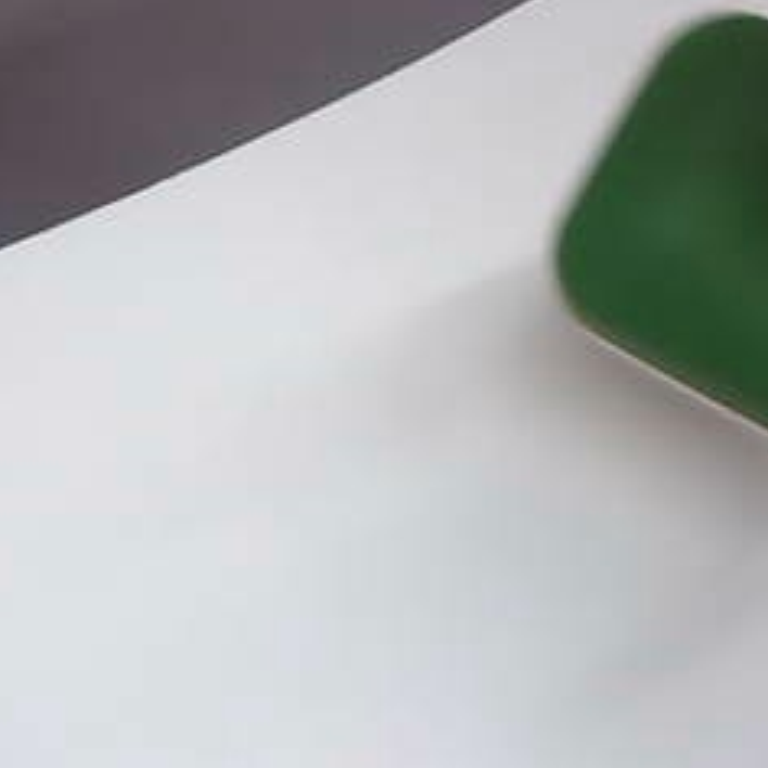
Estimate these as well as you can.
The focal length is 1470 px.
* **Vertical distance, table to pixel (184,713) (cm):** 0
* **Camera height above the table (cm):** 34
